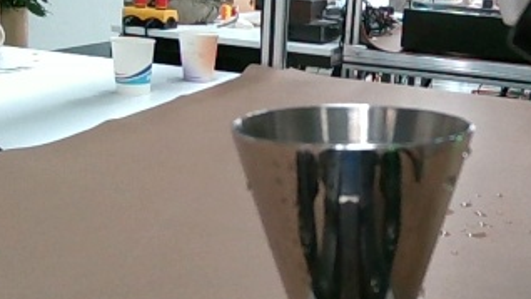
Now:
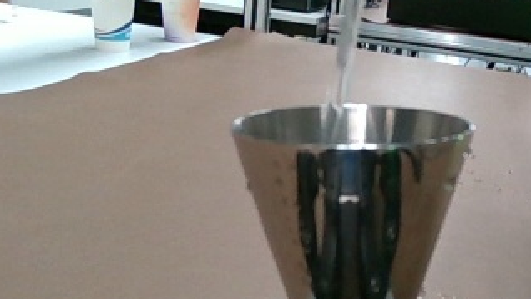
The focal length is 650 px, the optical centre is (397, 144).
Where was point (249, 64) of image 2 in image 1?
[269, 103]
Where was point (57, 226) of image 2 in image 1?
[93, 292]
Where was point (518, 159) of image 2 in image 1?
out of view
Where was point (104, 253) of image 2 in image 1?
out of view
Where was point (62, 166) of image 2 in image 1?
[93, 224]
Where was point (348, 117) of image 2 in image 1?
moved
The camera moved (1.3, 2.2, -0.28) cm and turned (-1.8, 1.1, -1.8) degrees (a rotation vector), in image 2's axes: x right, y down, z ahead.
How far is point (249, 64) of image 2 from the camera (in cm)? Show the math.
Same point in image 1: (269, 103)
Lens distortion: small
Without the rotation = (269, 103) rotated by (1.8, -1.1, 1.8) degrees = (257, 78)
Shift in y = 78 − 64 = 14 px
Pixels from centre = 78 − 144 = -66 px
Depth = (focal length × move down − pixels from centre × move ahead) ÷ shift = (650 × 2.2 − (-66) × (-0.28)) ÷ 14 = (1430 − 18.48) ÷ 14 = 1411.52 ÷ 14 = 100.8 cm
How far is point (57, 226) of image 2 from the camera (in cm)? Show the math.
Same point in image 1: (93, 292)
Lens distortion: small
Without the rotation = (93, 292) rotated by (1.8, -1.1, 1.8) degrees = (75, 262)
Shift in y = 262 − 226 = 36 px
Pixels from centre = 262 − 144 = 118 px
Depth = (focal length × move down − pixels from centre × move ahead) ÷ shift = (650 × 2.2 − 118 × (-0.28)) ÷ 36 = (1430 − (-33.04)) ÷ 36 = 1463.04 ÷ 36 = 40.6 cm
